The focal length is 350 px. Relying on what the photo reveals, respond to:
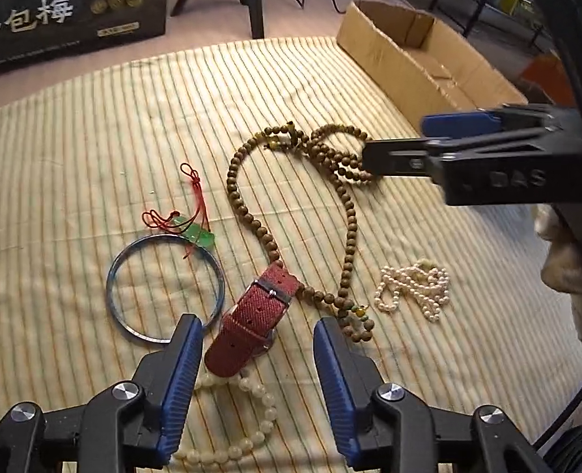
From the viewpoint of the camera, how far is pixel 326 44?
389 mm

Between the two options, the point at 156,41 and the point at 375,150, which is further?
the point at 156,41

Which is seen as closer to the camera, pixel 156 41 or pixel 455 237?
pixel 455 237

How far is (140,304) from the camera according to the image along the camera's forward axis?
0.616ft

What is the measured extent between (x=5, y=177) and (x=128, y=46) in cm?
20.8

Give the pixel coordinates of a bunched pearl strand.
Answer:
[414, 285]

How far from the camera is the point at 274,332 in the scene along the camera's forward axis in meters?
0.20

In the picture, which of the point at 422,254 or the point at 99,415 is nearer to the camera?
the point at 99,415

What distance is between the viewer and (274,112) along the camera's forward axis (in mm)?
296

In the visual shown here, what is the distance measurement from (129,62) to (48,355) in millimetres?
277

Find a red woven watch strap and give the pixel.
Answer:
(253, 318)

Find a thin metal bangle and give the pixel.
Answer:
[163, 292]

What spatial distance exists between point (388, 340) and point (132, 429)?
184 millimetres

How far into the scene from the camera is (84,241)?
7.68 inches

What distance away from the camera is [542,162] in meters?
0.10

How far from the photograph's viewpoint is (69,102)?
0.25m

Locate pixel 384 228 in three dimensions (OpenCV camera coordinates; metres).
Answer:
(0.072, -0.006, 0.259)

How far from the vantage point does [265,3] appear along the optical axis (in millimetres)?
438

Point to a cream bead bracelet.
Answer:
(247, 423)

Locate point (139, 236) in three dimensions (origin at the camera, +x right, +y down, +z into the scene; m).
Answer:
(-0.096, 0.000, 0.208)

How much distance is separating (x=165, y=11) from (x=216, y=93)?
0.478 feet
